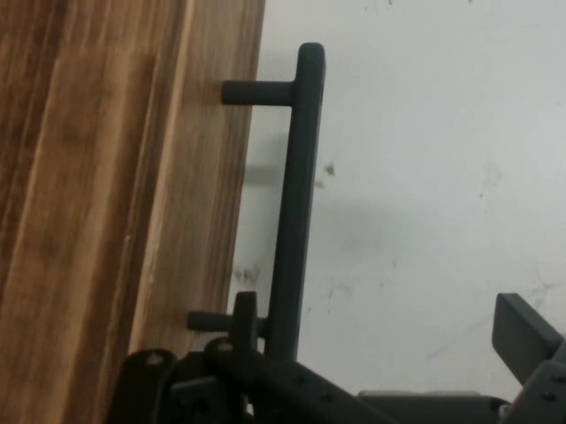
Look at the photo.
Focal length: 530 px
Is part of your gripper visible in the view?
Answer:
Yes, along the bottom
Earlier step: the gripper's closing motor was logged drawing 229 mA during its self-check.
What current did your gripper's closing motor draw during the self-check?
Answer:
229 mA
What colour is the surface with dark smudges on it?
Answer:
White
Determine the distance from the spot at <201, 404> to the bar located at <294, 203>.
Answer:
0.161 m.
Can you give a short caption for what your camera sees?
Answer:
Gripper near a dark handle on wood
